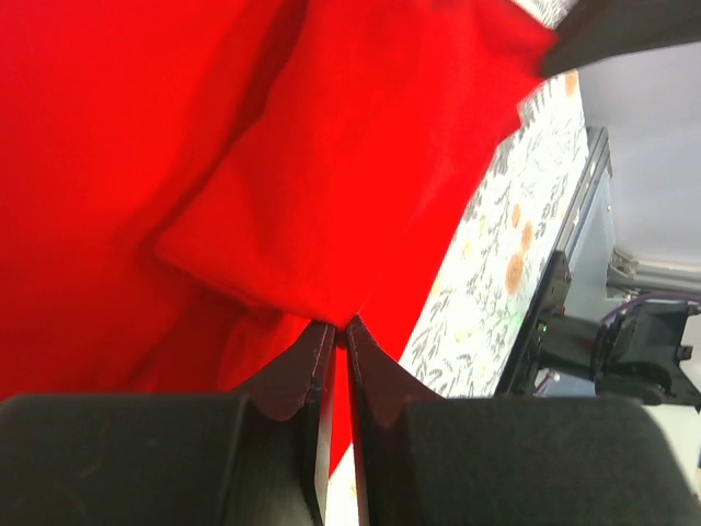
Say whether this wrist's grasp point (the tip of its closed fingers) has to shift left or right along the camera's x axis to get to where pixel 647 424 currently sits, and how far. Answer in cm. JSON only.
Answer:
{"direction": "right", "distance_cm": 2.4}

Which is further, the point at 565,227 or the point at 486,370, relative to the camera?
the point at 565,227

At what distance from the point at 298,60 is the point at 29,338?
0.125 meters

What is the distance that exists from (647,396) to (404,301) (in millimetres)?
285

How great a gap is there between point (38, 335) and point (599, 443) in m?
0.142

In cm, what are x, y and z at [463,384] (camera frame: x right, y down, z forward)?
(10.3, 9.8, 36.1)

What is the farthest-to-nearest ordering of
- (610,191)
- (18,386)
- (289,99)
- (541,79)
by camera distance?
(610,191), (541,79), (289,99), (18,386)

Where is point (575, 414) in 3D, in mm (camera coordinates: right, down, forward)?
(18, 11, 32)

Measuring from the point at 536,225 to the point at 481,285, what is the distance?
0.401 feet

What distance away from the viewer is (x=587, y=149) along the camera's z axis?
523 millimetres

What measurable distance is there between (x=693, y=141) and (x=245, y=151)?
585mm

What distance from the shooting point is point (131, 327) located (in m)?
0.144

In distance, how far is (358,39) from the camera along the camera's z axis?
0.156 metres

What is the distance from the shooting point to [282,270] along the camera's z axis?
0.445 feet

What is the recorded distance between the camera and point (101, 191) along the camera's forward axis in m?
0.131

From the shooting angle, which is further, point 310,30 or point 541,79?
point 541,79

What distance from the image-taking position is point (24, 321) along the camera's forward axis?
12.1cm

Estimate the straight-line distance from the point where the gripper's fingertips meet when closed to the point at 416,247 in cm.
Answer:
11.2

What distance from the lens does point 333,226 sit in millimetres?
140

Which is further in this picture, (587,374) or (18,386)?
(587,374)

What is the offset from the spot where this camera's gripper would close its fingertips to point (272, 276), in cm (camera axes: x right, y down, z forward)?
(-2.1, -1.5, -1.4)

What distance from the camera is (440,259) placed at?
26.1cm

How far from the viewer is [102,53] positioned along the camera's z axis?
12.3 centimetres

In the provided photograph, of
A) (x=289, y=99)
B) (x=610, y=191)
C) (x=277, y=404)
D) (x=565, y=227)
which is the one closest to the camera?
(x=277, y=404)

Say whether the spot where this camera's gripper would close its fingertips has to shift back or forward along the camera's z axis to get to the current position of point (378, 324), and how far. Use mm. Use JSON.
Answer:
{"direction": "forward", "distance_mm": 80}

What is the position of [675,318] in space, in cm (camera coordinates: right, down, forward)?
(29.3, 4.5, 37.3)

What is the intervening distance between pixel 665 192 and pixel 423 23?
592mm
